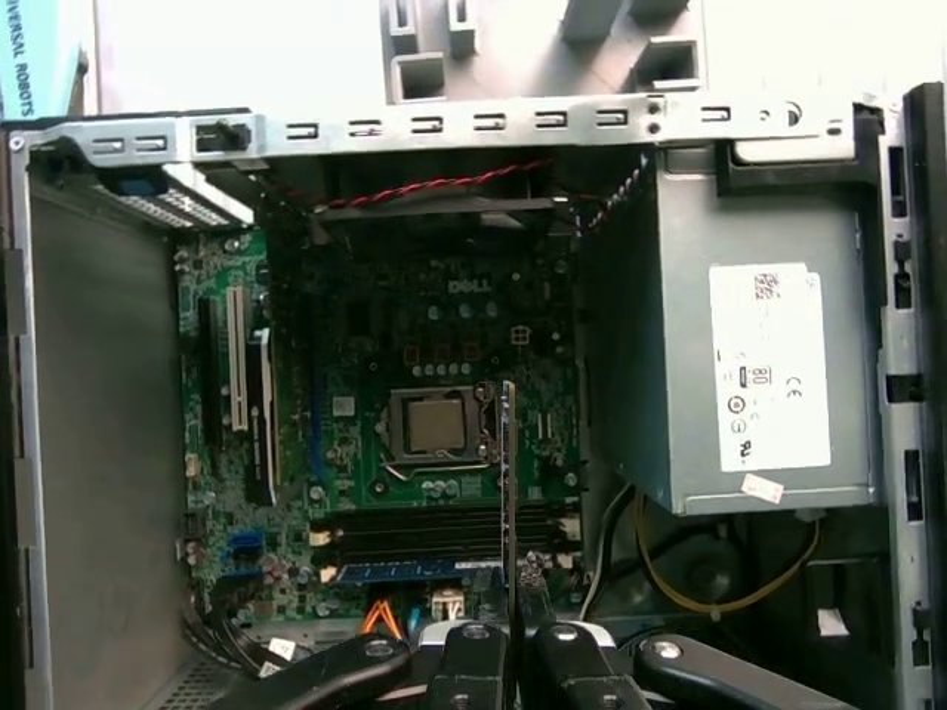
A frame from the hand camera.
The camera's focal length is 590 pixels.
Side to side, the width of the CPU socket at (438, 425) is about 4.6 centimetres.
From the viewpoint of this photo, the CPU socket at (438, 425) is 35.6 centimetres away.
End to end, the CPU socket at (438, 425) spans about 6.5 centimetres.
